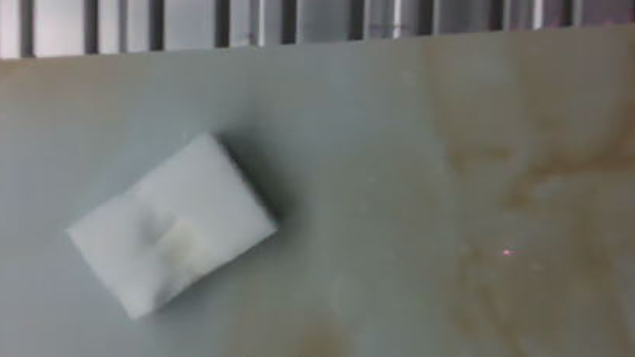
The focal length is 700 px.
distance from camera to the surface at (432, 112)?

~42.0 cm

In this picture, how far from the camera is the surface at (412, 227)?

~42.3 cm

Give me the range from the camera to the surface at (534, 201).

~42.3 cm

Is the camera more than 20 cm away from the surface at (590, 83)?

yep

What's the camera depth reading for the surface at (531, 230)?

~42.4 cm

